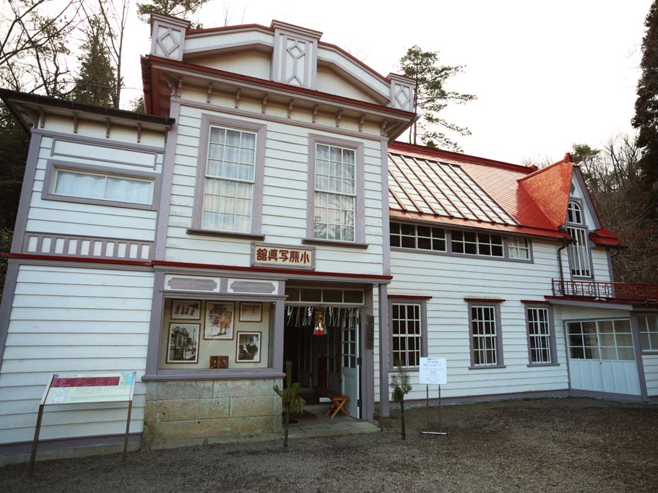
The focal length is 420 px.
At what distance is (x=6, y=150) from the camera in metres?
15.2

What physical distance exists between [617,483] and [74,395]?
7983mm

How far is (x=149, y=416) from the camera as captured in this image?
24.0ft

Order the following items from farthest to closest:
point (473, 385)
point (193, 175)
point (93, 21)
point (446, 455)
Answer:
point (93, 21)
point (473, 385)
point (193, 175)
point (446, 455)

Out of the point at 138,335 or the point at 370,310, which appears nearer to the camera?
the point at 138,335

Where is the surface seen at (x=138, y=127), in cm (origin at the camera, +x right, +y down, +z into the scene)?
(-373, -234, 830)

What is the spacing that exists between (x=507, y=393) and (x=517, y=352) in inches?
51.6

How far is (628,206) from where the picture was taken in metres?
22.3

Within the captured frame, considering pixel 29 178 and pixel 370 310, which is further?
pixel 370 310

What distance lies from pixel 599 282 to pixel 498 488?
948 cm

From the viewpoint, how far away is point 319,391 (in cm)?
1225

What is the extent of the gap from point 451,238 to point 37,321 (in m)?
10.6

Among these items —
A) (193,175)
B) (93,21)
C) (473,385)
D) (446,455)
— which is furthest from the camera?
(93,21)

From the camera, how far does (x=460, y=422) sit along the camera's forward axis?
9.52 m

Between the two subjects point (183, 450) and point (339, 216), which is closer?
point (183, 450)

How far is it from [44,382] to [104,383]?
104cm

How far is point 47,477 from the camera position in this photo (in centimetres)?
598

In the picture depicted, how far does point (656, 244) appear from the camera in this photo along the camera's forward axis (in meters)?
18.1

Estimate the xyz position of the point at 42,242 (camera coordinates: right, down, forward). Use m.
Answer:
(-4.96, -0.06, 7.39)

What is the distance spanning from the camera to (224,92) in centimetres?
893

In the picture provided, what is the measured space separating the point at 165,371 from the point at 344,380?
4438 mm

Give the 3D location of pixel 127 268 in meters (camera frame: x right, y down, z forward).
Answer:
(-3.66, 0.41, 7.71)

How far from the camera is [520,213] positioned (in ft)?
48.5
